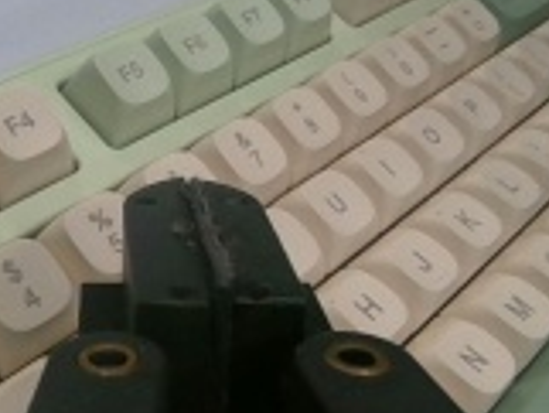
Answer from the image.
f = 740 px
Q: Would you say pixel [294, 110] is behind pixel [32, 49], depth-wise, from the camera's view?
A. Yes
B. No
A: B
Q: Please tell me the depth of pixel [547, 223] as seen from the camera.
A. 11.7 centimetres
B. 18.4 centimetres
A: B
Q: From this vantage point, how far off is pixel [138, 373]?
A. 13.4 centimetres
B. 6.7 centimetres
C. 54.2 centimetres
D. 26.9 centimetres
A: B
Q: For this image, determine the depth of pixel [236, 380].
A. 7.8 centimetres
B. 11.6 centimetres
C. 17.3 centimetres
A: A
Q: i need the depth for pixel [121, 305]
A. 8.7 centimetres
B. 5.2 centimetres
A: A
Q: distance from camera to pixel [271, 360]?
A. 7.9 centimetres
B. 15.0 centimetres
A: A
